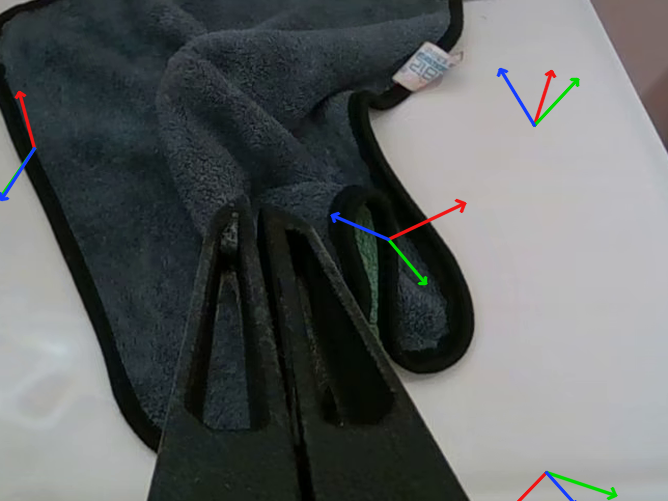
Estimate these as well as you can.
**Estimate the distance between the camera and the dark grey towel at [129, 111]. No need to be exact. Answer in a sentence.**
The distance between the lens and the dark grey towel at [129, 111] is 31 centimetres.

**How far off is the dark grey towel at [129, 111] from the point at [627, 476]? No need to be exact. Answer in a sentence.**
In the real scene, the point at [627, 476] and the dark grey towel at [129, 111] are separated by 26 centimetres, point to point.

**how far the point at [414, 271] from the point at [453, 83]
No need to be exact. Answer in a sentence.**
The actual distance between the point at [414, 271] and the point at [453, 83] is close to 11 centimetres.

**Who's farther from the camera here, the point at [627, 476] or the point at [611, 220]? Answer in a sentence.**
Seen from the camera, of the point at [627, 476] and the point at [611, 220] the further one is the point at [611, 220].

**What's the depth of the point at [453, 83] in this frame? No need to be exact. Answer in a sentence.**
From the viewpoint of this photo, the point at [453, 83] is 35 centimetres away.

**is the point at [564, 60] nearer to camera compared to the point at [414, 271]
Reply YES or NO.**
NO

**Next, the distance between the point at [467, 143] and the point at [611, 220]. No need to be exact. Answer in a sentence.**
The segment joining the point at [467, 143] and the point at [611, 220] has a length of 7 centimetres.

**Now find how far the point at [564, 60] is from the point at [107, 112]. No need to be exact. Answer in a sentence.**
Between the point at [107, 112] and the point at [564, 60], the distance is 24 centimetres.

